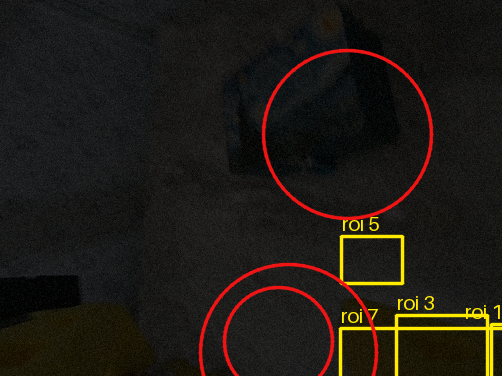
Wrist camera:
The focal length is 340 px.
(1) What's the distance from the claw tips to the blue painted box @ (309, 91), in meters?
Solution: About 0.280 meters
